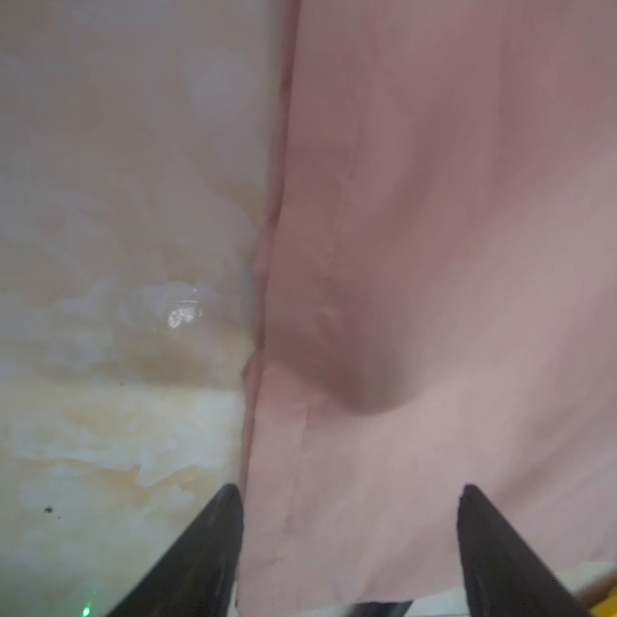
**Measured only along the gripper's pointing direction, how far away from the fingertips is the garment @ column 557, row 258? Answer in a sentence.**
Only counting the approach direction, the garment @ column 557, row 258 is forward of the fingertip plane by 1.7 inches.

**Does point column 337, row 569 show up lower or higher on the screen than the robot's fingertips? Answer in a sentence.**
Point column 337, row 569 is lower in the 2D image.

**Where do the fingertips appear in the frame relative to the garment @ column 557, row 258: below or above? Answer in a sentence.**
The fingertips appear below the garment @ column 557, row 258 in the frame.

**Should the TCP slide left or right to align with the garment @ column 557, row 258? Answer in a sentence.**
To line up with the garment @ column 557, row 258, the gripper must shift right.

